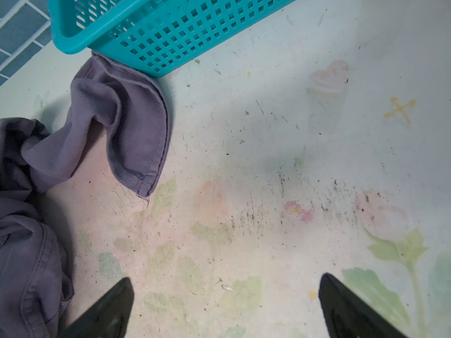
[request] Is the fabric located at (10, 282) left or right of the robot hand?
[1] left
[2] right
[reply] [1]
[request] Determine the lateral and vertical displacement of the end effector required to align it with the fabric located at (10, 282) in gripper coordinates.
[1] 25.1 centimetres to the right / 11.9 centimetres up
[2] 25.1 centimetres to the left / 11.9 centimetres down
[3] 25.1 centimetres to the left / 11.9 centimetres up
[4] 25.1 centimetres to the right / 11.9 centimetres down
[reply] [2]
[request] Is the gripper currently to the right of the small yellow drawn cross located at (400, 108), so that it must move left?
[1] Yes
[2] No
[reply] [2]
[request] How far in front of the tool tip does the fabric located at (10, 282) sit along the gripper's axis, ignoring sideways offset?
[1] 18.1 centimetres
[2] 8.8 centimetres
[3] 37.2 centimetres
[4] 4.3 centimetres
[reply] [2]
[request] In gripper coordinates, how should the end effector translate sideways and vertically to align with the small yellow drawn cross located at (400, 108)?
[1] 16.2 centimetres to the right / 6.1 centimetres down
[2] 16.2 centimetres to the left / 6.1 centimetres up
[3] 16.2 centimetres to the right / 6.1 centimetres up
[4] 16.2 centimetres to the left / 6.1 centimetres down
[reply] [3]
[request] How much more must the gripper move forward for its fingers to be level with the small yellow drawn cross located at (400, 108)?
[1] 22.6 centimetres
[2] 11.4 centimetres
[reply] [2]
